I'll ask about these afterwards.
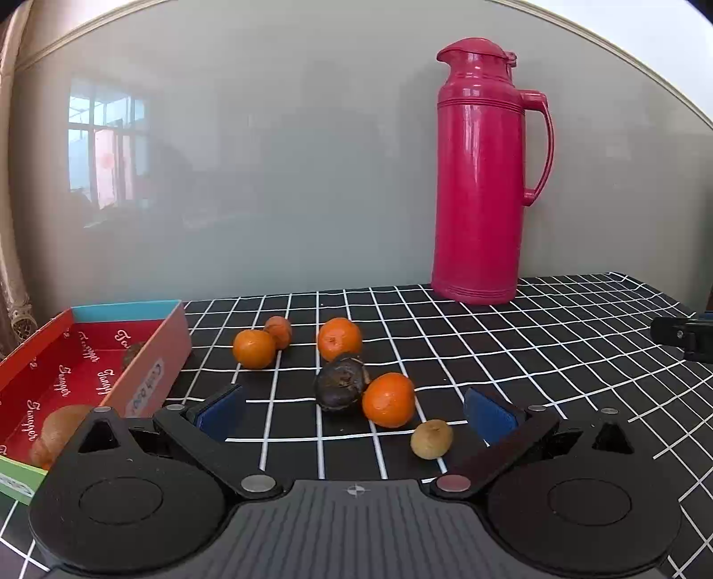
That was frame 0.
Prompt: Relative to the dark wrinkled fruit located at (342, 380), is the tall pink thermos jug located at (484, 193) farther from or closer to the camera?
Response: farther

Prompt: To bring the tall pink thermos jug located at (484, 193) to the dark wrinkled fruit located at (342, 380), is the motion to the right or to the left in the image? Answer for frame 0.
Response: left

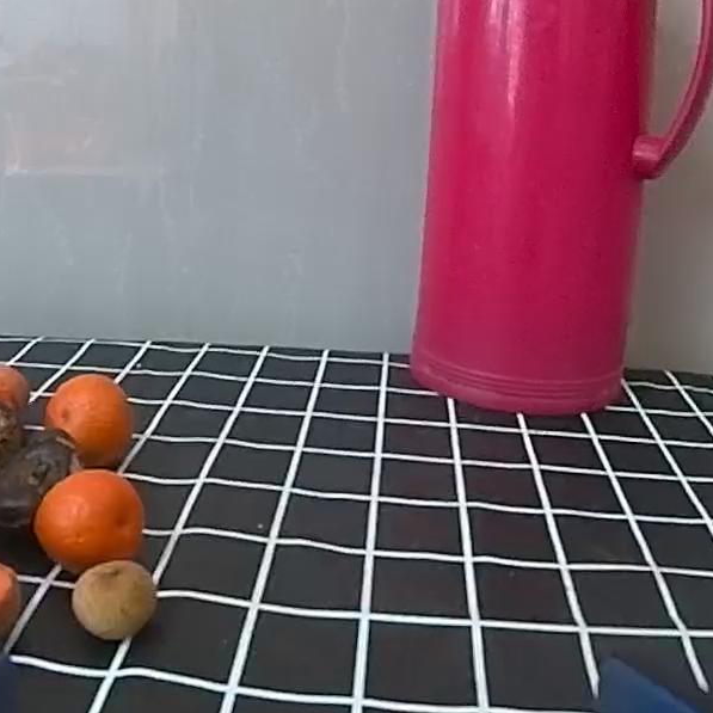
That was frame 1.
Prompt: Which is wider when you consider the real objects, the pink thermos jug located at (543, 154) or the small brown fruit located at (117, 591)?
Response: pink thermos jug

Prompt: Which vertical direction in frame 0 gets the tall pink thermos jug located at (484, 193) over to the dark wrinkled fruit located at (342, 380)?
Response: down

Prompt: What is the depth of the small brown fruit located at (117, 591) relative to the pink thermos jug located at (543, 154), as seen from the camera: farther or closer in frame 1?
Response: closer

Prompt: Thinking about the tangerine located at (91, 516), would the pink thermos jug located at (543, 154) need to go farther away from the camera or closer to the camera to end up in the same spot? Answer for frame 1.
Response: closer

